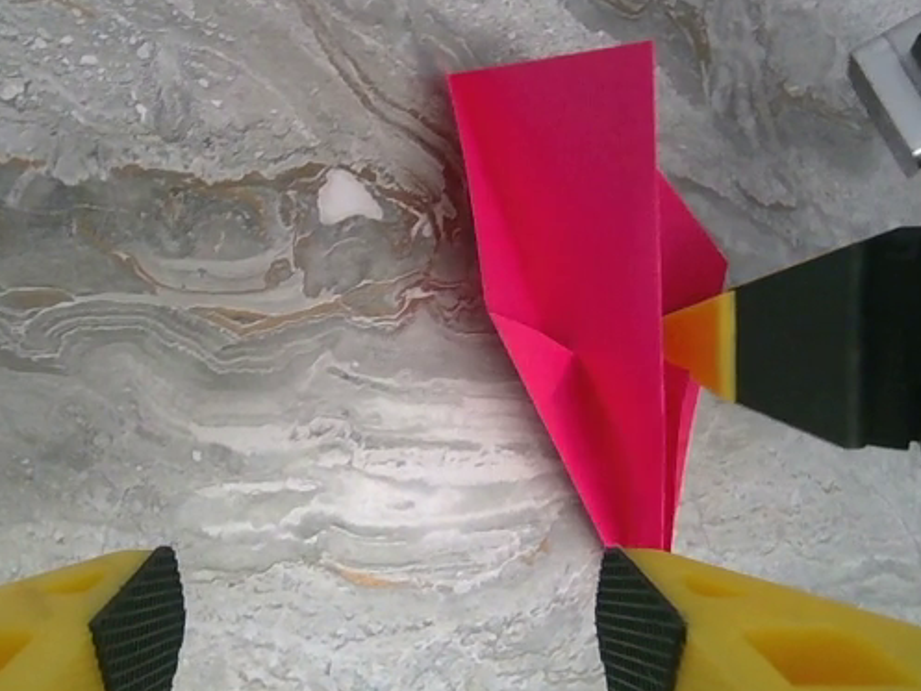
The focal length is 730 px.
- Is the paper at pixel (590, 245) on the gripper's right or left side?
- Right for the paper at pixel (590, 245).
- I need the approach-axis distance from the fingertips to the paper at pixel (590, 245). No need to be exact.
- About 0.13 meters, forward only.
